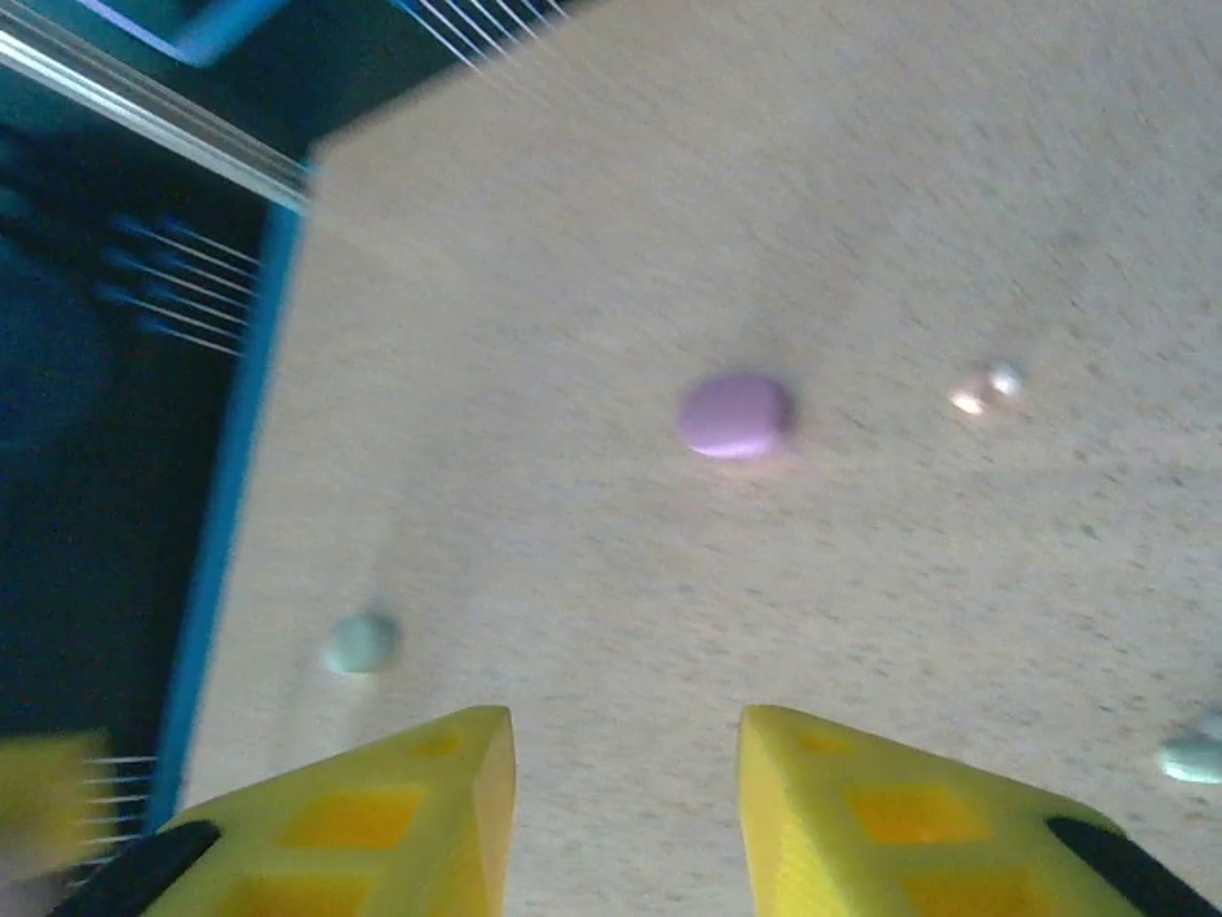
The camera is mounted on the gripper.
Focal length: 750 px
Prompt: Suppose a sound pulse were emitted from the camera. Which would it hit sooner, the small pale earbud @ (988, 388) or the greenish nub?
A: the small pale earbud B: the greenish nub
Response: A

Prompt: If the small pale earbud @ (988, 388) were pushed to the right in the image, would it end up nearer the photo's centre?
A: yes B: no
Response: B

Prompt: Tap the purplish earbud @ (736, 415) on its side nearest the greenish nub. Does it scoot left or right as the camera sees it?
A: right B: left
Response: A

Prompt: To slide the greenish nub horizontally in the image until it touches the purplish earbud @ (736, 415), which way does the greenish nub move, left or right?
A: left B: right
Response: B

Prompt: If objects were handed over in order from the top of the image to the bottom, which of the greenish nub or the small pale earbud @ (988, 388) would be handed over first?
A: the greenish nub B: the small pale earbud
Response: B

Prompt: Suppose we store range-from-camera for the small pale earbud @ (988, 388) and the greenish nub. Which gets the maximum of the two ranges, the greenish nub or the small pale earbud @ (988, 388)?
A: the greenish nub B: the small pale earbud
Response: A

